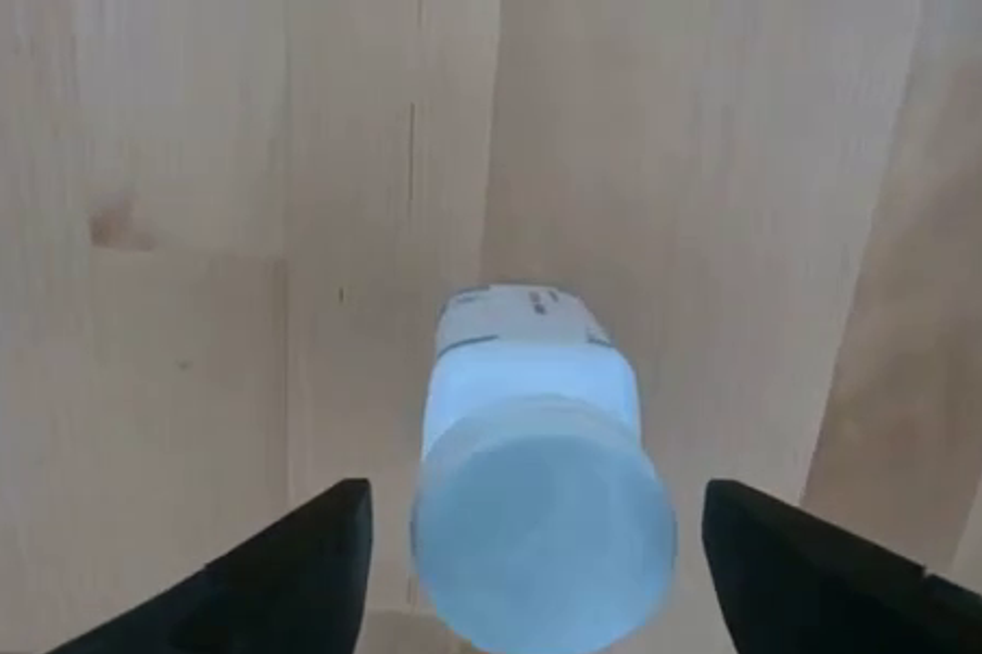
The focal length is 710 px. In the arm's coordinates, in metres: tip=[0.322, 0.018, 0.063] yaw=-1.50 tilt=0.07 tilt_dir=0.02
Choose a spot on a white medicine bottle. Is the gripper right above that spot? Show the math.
White medicine bottle: pixel (542, 522)
Spot straight below the gripper: (539, 507)
Offset right in the picture ≈ -0.001 m
Offset up in the picture ≈ 0.002 m
Picture right, in the arm's axes = (cos(yaw), sin(yaw)) = (cos(-1.50), sin(-1.50)) = (0.071, -0.997)
Picture up, in the arm's axes = (-sin(yaw), cos(yaw)) = (0.997, 0.071)
Move = offset right · picture right + offset up · picture up = -0.001 · (0.071, -0.997) + 0.002 · (0.997, 0.071) = (0.002, 0.001) m
Goal = tip + move = (0.322, 0.018) + (0.002, 0.001) = (0.324, 0.019) m
Distance to move = √(0.002² + 0.001²) = 0.002 m
Lined up (within 0.02 m)? 0.002 < 0.02, so yes
